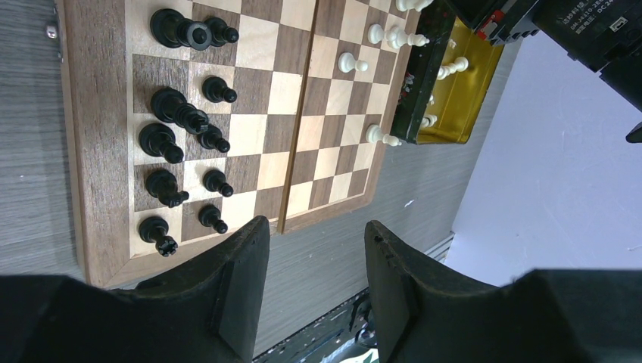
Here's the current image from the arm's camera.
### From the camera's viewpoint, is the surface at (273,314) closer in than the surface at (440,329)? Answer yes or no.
No

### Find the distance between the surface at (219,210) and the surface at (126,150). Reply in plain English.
Straight-line distance, the surface at (219,210) to the surface at (126,150): 7.9 cm.

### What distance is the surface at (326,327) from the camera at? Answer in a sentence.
Seen from the camera, the surface at (326,327) lies at a depth of 51.5 cm.

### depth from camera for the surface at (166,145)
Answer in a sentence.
The distance from the camera to the surface at (166,145) comes out to 17.3 cm.

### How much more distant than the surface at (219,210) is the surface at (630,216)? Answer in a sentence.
The surface at (630,216) is farther from the camera than the surface at (219,210) by 34.6 cm.

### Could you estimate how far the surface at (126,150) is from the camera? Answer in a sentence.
The surface at (126,150) lies at roughly 18.0 cm from the camera.

